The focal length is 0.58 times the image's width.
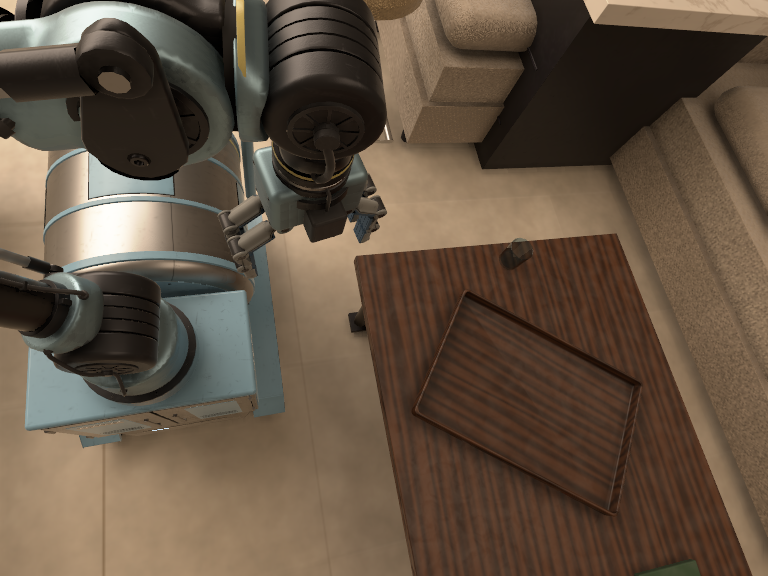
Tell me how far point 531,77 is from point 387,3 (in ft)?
2.03

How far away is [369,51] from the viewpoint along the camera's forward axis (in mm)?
265

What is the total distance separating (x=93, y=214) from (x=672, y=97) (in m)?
2.04

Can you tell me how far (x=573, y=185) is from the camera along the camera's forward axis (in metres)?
2.13

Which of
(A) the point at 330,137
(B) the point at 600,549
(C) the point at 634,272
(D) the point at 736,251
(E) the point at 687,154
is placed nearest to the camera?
(A) the point at 330,137

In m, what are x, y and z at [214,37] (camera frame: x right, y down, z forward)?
(-0.090, -0.133, 0.243)

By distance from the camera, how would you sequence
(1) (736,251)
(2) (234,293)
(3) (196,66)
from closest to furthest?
(3) (196,66) < (2) (234,293) < (1) (736,251)

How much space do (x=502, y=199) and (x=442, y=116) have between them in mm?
458

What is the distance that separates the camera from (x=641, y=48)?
1.51m

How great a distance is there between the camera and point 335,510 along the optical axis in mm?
1417

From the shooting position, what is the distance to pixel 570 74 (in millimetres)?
1567

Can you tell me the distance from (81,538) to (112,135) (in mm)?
1460

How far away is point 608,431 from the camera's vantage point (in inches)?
49.29

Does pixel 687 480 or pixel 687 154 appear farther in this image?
pixel 687 154

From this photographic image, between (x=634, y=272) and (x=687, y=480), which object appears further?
(x=634, y=272)

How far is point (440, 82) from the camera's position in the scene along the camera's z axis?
1651mm

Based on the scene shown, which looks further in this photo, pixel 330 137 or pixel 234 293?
pixel 234 293

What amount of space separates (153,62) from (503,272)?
49.99 inches

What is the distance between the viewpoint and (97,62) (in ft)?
0.55

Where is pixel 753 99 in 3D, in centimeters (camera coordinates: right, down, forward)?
(137.2, -70.0, 169.3)

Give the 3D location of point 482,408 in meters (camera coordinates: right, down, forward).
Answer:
(0.258, 0.316, 1.194)

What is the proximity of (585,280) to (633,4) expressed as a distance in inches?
30.08

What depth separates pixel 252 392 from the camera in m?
0.91
